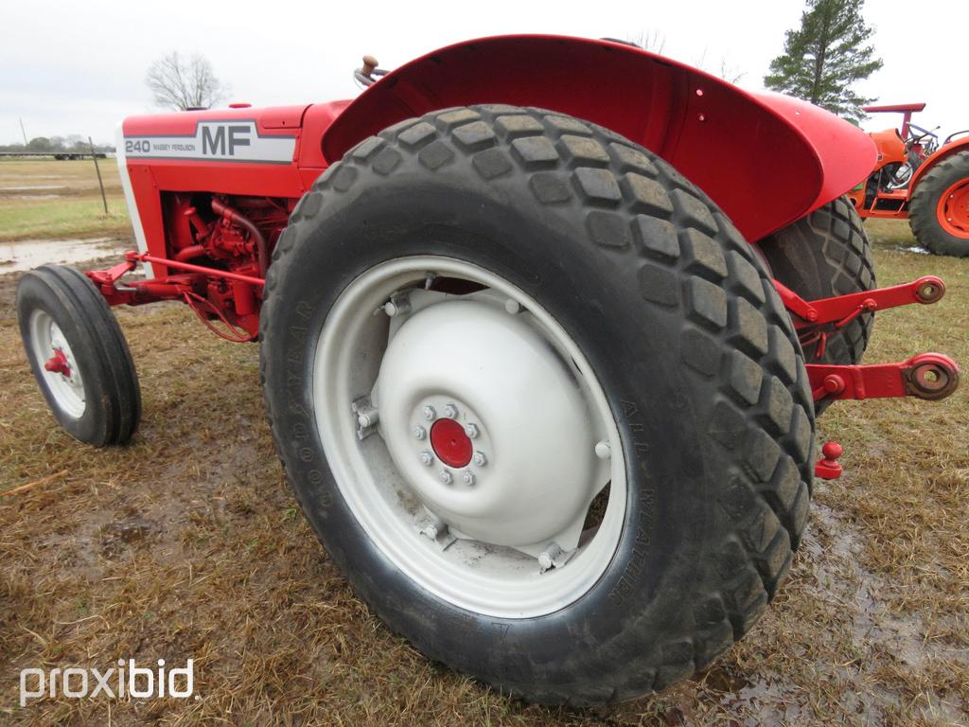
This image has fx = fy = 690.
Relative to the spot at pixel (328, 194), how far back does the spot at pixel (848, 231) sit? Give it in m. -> With the spot at pixel (328, 194) set to zero depth, the spot at pixel (848, 231) sits at 0.48 meters.
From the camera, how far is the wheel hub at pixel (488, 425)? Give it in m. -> The wheel hub at pixel (488, 425) is at a depth of 1.28 meters.
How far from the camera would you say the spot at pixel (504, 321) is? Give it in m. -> From the lens, the spot at pixel (504, 321) is about 1.31 meters away.
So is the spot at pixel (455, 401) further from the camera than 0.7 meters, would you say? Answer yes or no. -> Yes
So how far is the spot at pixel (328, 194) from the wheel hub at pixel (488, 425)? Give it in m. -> Between the spot at pixel (328, 194) and the wheel hub at pixel (488, 425), the distance is 0.53 meters.
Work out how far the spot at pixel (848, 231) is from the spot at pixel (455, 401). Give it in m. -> The distance from the spot at pixel (848, 231) to the spot at pixel (455, 401) is 1.17 meters.
